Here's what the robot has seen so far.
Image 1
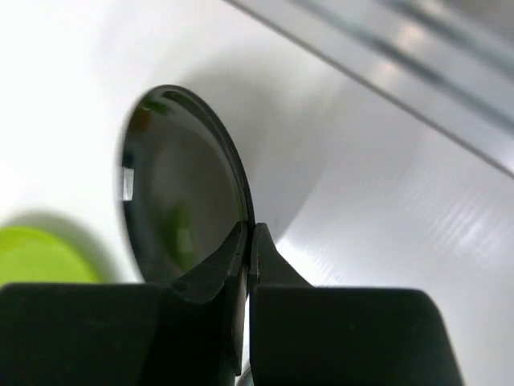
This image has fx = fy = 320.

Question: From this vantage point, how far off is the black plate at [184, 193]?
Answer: Around 200 millimetres

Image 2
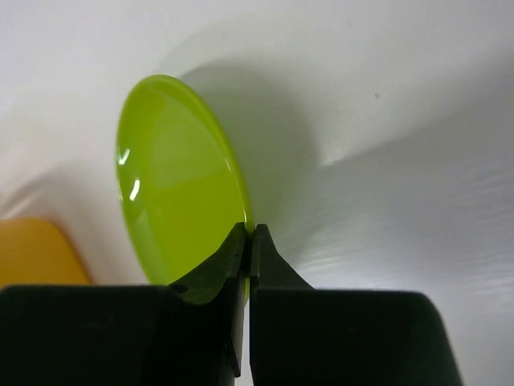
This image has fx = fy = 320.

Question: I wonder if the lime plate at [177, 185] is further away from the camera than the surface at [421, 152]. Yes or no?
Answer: Yes

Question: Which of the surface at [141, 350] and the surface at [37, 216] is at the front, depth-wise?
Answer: The surface at [141, 350]

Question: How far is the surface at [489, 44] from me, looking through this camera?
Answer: Around 137 millimetres

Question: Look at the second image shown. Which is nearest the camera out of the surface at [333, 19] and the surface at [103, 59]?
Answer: The surface at [333, 19]

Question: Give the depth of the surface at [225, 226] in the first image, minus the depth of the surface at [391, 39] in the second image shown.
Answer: 30 millimetres

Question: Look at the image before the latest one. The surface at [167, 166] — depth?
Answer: Around 207 millimetres

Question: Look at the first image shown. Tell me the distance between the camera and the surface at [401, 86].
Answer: Around 214 millimetres

